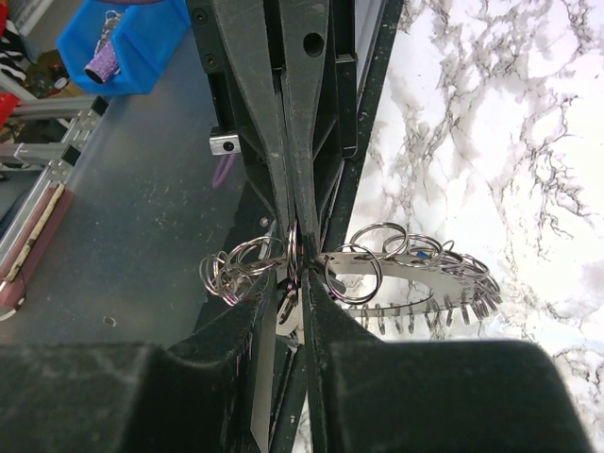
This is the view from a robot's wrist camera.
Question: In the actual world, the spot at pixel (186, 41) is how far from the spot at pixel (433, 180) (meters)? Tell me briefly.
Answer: 0.578 metres or so.

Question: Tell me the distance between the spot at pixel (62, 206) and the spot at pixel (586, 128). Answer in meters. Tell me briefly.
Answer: Approximately 0.735 metres.

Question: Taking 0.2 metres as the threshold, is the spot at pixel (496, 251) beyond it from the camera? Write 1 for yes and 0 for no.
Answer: 1

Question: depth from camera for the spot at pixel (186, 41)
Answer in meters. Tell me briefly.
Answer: About 0.721 metres from the camera.

